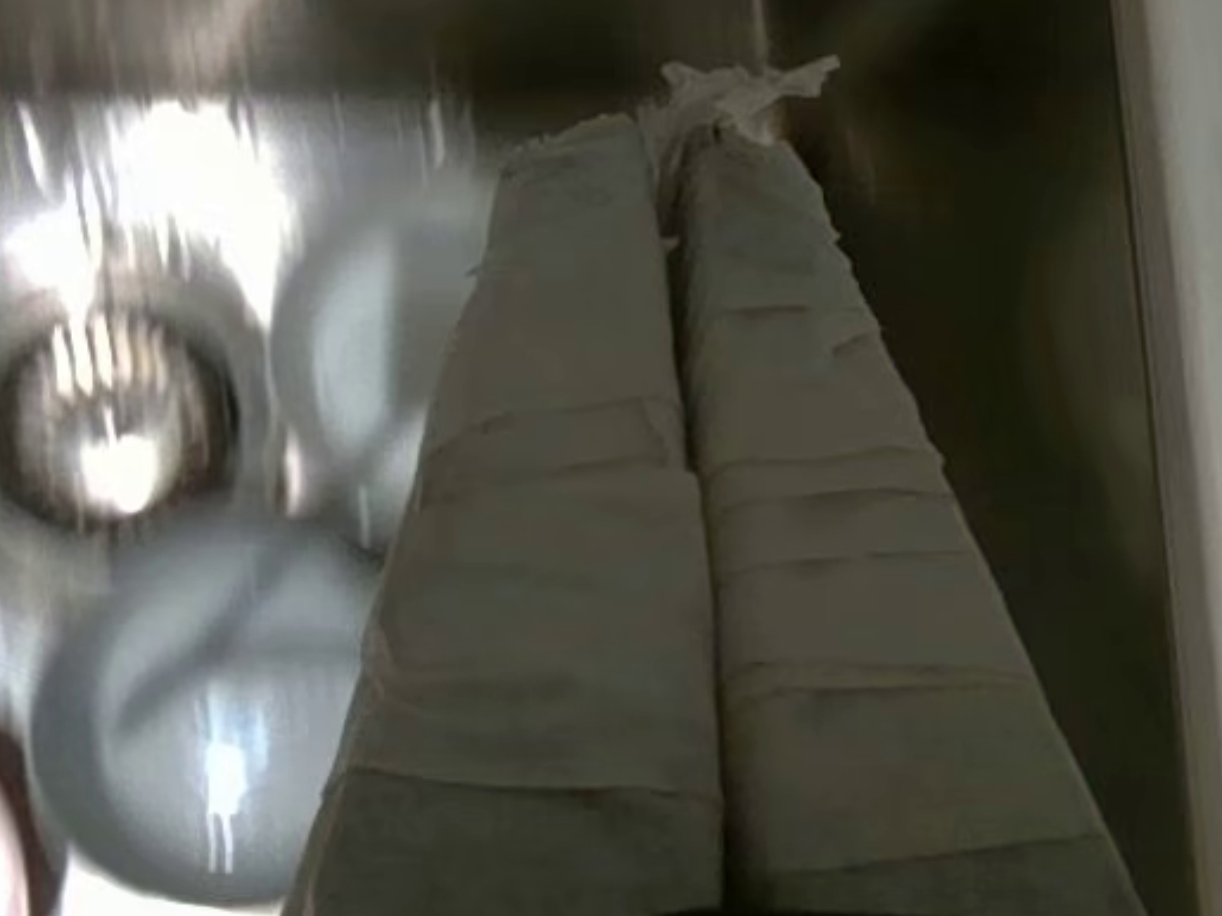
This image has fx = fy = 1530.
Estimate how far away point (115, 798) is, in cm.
47.4
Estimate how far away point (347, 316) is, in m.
0.510
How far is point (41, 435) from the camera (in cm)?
49.9
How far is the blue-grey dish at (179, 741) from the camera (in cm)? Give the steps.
True size ≈ 12.1 cm
Endpoints: (142, 894), (238, 509)
Size in the image = √((238 − 142)² + (894 − 509)²) = 397 px
Distance = focal length × true size / size in the image = 1530 × 12.1 / 397 = 46.6 cm
